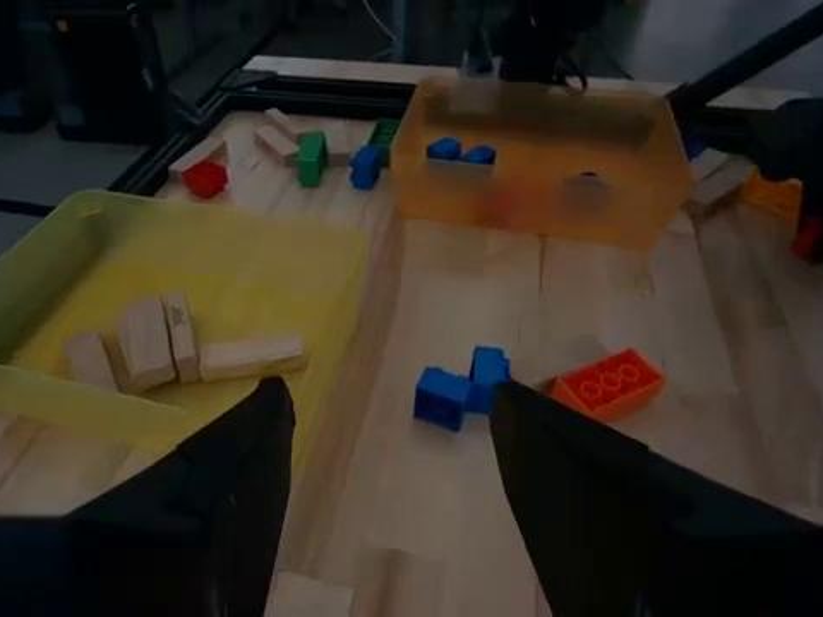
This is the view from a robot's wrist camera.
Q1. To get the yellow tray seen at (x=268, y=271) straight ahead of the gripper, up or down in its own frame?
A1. Down

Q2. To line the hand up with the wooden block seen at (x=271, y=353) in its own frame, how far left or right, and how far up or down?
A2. Left by 2.6 inches and down by 4.2 inches

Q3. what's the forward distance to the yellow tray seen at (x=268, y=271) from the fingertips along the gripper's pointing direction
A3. Approx. 13.9 inches

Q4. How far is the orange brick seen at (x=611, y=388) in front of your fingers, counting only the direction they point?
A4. Approx. 8.7 inches

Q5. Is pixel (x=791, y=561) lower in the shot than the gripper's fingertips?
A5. Yes

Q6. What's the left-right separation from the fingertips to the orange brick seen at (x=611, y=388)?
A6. Right by 6.2 inches

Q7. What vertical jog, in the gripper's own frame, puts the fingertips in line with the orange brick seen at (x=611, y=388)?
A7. Down by 4.4 inches

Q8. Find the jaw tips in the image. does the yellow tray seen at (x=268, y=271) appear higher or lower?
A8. Higher

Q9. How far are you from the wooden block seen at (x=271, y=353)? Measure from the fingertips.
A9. Approx. 11.5 inches

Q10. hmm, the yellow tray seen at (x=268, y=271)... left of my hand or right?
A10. Left

